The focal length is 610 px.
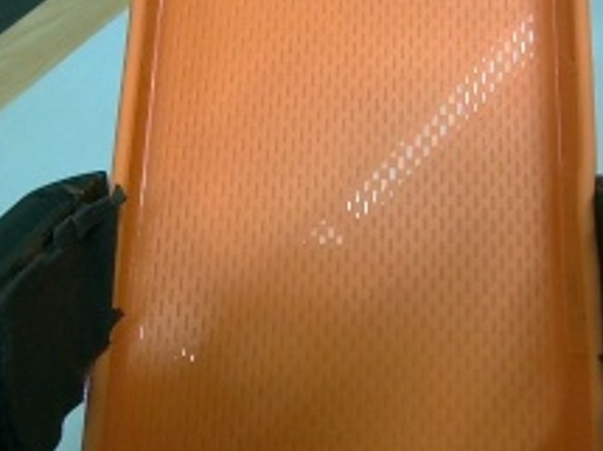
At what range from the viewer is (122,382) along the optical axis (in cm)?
8.9

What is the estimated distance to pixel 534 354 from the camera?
0.090 meters

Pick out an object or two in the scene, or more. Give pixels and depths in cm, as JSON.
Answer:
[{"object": "orange phone case", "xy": [354, 203], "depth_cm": 9.3}]

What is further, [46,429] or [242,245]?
[242,245]

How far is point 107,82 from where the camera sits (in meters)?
0.342

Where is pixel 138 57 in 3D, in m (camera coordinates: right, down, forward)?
(-0.025, -0.026, 0.091)

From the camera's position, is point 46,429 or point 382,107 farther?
point 382,107

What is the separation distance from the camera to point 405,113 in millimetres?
95

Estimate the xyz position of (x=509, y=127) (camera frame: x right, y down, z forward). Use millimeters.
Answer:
(32, -15, 94)

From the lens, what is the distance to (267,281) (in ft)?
0.301

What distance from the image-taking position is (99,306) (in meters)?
0.084

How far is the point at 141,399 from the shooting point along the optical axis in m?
0.089

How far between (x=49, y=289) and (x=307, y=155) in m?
0.042

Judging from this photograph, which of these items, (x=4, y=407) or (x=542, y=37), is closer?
(x=4, y=407)

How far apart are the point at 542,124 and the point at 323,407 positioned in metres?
0.054

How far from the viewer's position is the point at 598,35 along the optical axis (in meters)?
0.286

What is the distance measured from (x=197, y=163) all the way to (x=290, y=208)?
16 millimetres
